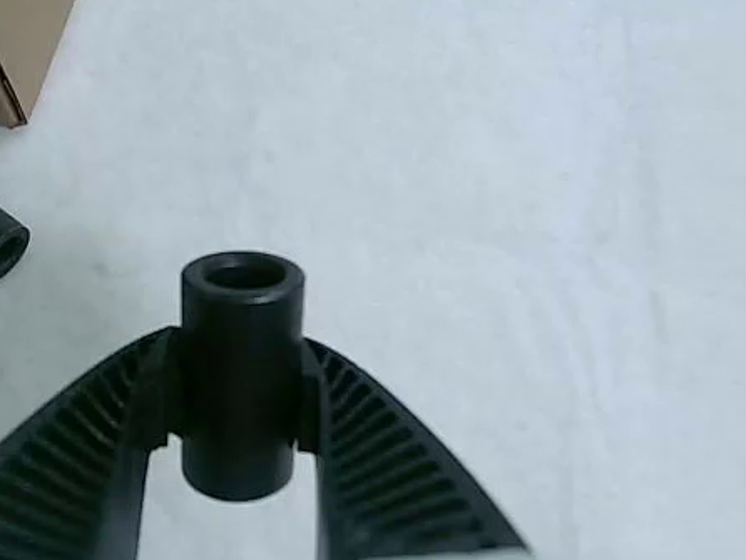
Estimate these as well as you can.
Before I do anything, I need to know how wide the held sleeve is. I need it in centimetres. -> 2.0 cm
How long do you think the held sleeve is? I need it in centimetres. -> 4.3 cm
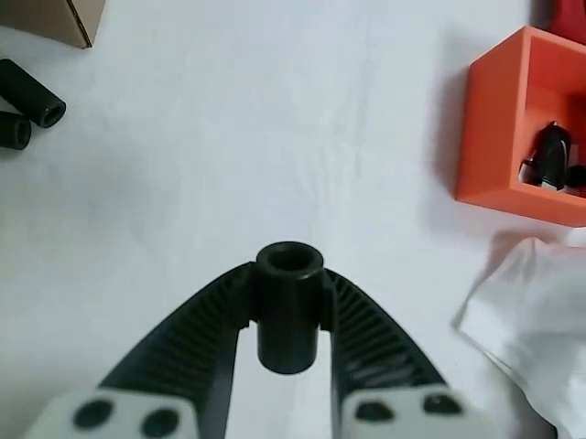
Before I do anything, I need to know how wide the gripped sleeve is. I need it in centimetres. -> 2.2 cm
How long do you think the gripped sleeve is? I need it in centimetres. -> 4.3 cm
